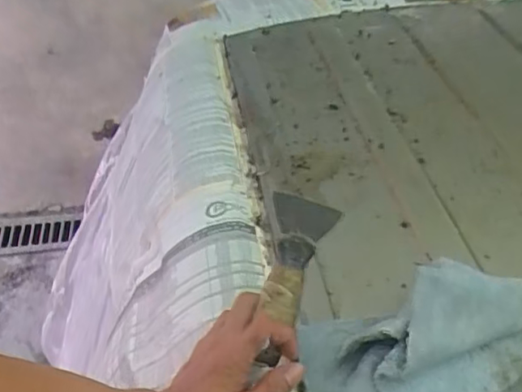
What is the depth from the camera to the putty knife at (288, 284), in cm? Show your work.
Edges: (292, 194), (273, 367)
Actual span across the view ~ 14.2 cm
Span in the image = sqrt((292 - 273)**2 + (367 - 194)**2) = 174 px
Focal length ~ 590 px
Depth = focal length * actual span / span in the image = 590 * 14.2 / 174 = 48.1 cm
